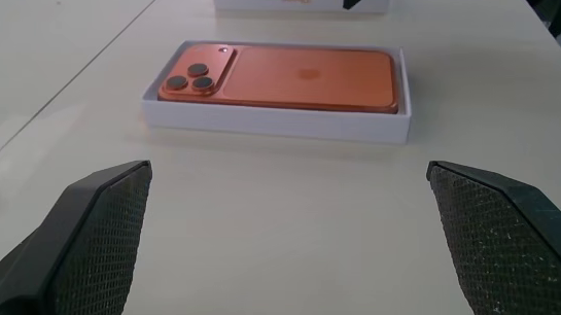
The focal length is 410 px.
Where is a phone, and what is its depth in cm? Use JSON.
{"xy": [324, 79], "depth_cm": 27.4}
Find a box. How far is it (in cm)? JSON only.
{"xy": [338, 126], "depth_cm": 25.5}
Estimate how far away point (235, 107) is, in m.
0.263
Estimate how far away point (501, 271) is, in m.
0.073
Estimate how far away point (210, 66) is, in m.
0.295
